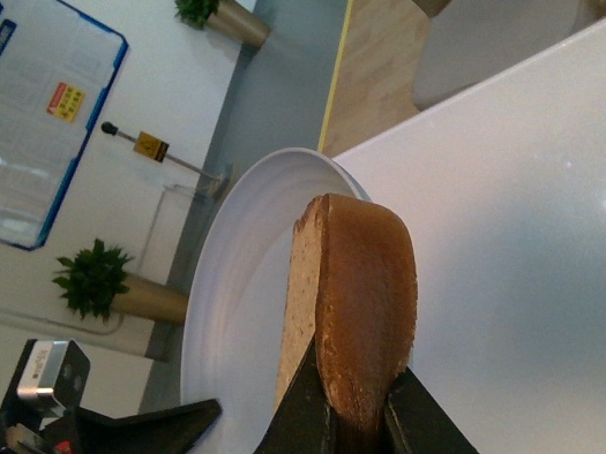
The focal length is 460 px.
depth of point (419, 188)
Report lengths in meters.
0.679 m
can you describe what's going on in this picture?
a dark gripper is holding a slice of bread in front of a white plate, next to a smooth white surface. the view is tilted, and in the background there are green plants in tan pots, a pale wall with a blue-framed board, and a floor with a yellow line.
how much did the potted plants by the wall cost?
the photo doesn't show any price for the plants, so i can't tell.
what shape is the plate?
the plate looks round, though it's seen at an angle and partly blocked.
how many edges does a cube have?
a cube has 12 edges.
